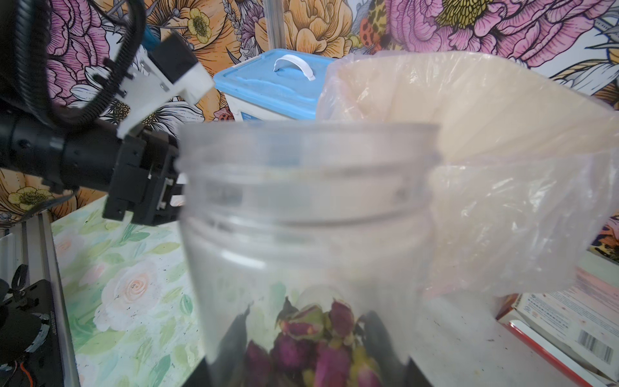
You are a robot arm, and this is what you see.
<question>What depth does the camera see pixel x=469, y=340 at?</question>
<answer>30 cm</answer>
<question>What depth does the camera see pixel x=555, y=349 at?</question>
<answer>26 cm</answer>
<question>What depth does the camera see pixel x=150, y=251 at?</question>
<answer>42 cm</answer>
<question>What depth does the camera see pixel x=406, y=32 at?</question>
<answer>45 cm</answer>
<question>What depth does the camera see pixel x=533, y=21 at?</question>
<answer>33 cm</answer>
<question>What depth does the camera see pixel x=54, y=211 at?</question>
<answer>50 cm</answer>
